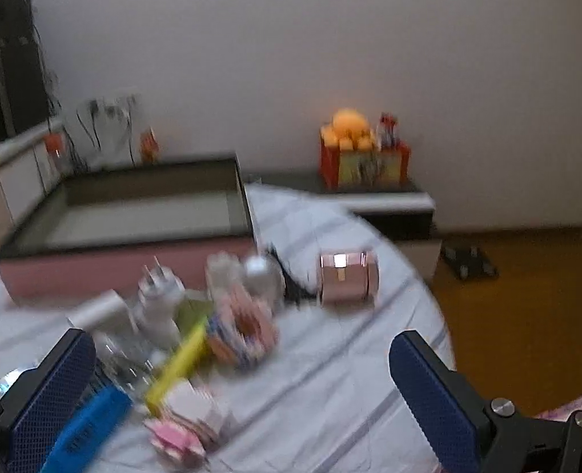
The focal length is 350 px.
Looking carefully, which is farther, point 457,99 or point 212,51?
point 457,99

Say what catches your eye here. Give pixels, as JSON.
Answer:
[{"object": "pink tray", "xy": [132, 236]}]

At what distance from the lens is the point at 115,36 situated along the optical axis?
1.085 m

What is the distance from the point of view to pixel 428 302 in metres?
0.318

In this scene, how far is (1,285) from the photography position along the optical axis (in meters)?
0.304

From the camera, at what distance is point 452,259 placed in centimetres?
156.9

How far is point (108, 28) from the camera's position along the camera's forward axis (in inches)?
41.83

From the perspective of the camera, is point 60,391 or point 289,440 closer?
point 60,391

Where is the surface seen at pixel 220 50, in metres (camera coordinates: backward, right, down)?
(-1.186, -0.249, -0.707)

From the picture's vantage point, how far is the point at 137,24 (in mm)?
1076

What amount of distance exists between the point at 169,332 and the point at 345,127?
1104 millimetres

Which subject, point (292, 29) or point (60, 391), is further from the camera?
point (292, 29)

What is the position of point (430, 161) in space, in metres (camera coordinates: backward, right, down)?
(-1.522, 0.657, -0.338)

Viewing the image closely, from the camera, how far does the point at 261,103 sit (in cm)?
131.4

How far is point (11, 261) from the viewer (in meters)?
0.271

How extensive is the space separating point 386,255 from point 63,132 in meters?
1.409

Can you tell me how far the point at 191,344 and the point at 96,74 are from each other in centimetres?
135.6

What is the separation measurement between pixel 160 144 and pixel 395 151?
93.2 centimetres
